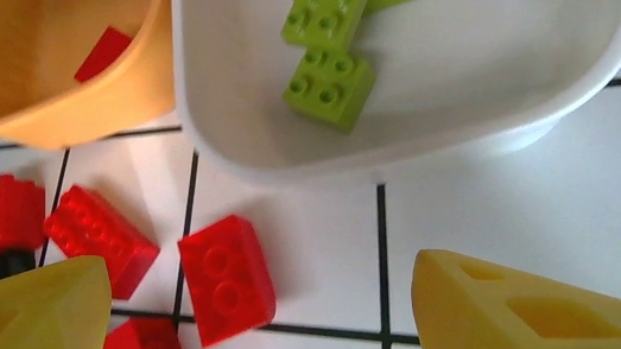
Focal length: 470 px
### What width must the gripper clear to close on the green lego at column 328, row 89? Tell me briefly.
Probably around 35 mm.

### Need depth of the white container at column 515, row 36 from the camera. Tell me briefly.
Roughly 206 mm from the viewpoint.

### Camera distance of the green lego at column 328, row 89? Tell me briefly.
Maybe 213 mm.

